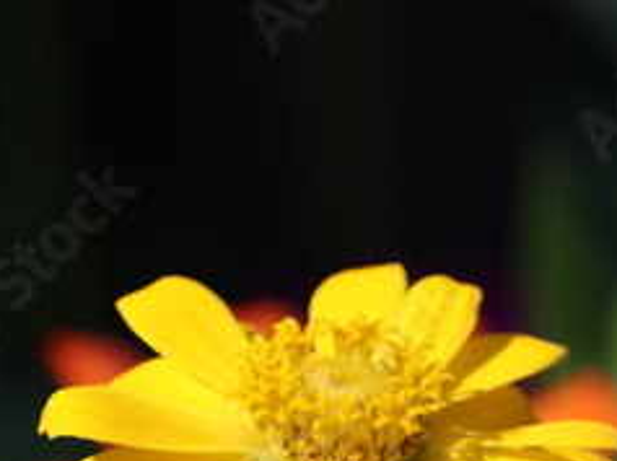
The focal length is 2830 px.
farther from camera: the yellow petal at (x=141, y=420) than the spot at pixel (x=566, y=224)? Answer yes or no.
No
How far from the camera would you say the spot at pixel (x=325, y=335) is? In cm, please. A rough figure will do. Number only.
29
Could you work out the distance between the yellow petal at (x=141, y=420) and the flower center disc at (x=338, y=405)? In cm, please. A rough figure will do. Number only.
2
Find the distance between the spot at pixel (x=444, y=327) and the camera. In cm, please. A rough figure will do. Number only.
29
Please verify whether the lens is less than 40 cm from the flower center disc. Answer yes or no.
Yes
